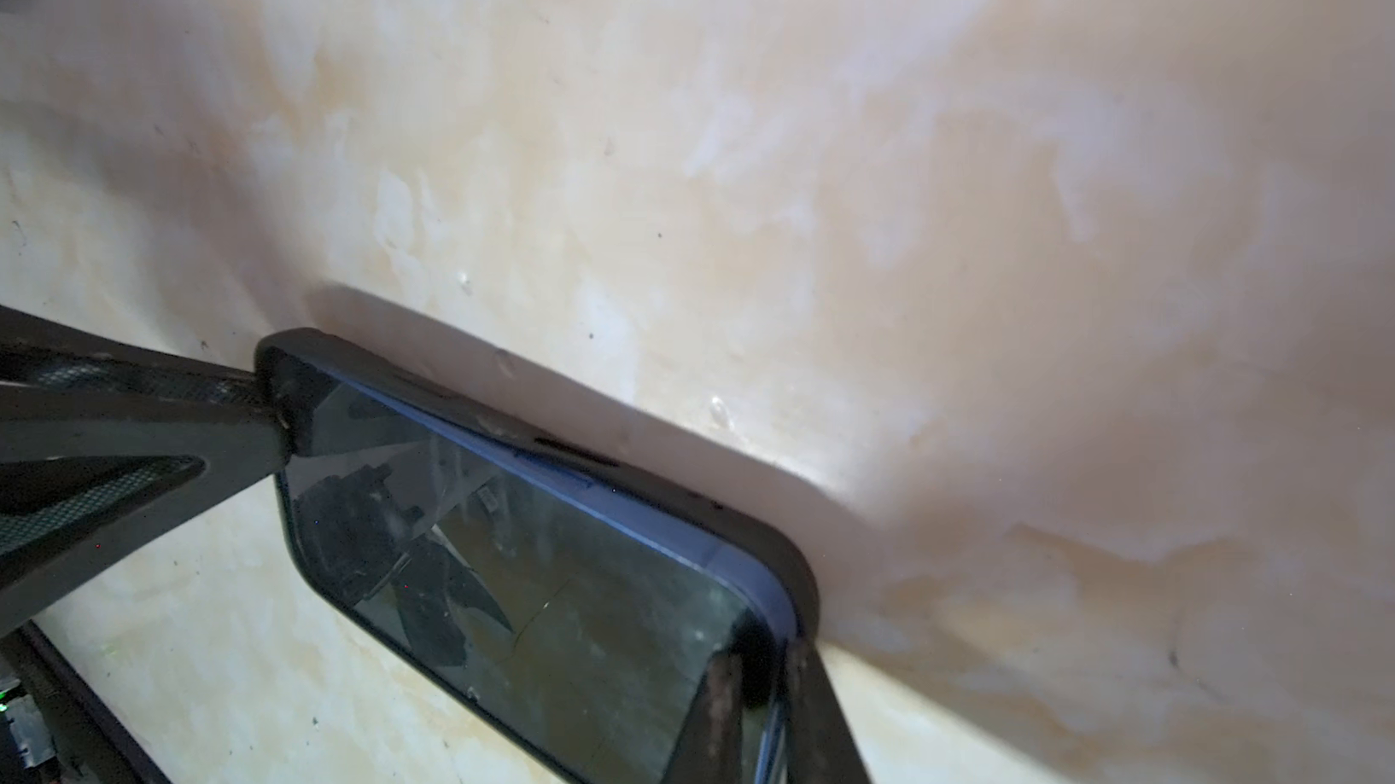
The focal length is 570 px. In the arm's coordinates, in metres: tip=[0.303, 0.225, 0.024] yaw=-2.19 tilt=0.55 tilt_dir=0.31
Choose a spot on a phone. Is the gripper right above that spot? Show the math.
Phone: pixel (558, 582)
Spot straight below the gripper: (755, 672)
Offset right in the image ≈ -0.044 m
Offset up in the image ≈ 0.003 m
Image right, in the arm's axes = (cos(yaw), sin(yaw)) = (cos(-2.19), sin(-2.19)) = (-0.580, -0.814)
Image up, in the arm's axes = (-sin(yaw), cos(yaw)) = (0.814, -0.580)
Move = offset right × image right + offset up × image up = -0.044 × (-0.580, -0.814) + 0.003 × (0.814, -0.580) = (0.028, 0.034) m
New position = tip + move = (0.303, 0.225) + (0.028, 0.034) = (0.331, 0.259) m
Distance to move = √(0.028² + 0.034²) = 0.044 m
Lined up (within 0.02 m)? 0.044 ≥ 0.02, so no
